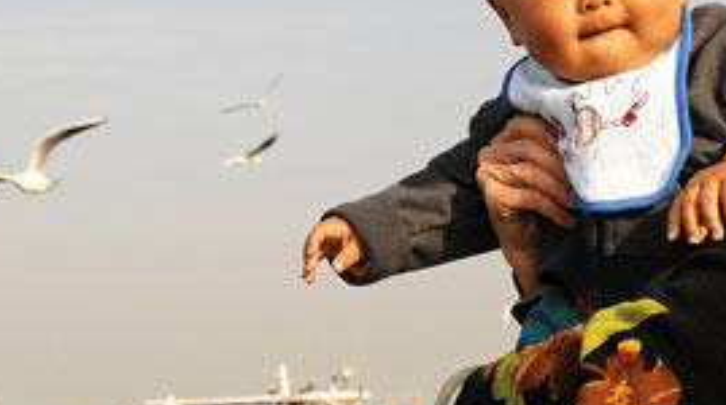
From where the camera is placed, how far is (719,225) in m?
1.42

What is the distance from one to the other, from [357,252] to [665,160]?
51 centimetres

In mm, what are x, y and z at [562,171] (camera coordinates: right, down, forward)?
(243, -38, 1786)

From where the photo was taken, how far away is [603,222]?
5.57 ft

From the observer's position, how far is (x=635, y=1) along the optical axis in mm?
1775

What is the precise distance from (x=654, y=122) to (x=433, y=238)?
0.44 meters

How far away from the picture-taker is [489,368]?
1403 millimetres

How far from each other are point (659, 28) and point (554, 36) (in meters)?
0.13

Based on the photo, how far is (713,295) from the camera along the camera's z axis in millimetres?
1204

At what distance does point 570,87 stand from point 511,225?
0.19 metres

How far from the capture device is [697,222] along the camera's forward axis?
1450 mm

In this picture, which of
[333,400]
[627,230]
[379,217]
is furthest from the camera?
[333,400]

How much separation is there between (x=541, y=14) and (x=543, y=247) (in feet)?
0.94

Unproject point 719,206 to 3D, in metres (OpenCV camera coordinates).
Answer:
(0.36, 0.00, 1.46)

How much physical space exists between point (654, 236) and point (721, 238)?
0.21 meters

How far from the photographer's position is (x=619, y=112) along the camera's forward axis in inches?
69.6

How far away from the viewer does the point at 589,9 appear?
1787 mm

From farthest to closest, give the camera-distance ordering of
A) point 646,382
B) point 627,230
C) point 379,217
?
point 379,217
point 627,230
point 646,382

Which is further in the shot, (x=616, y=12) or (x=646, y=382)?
(x=616, y=12)

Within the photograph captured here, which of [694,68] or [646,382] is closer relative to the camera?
[646,382]

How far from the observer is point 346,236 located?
2057 mm

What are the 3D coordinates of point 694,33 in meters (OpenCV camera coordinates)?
(0.41, -0.21, 1.83)

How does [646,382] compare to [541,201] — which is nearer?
[646,382]
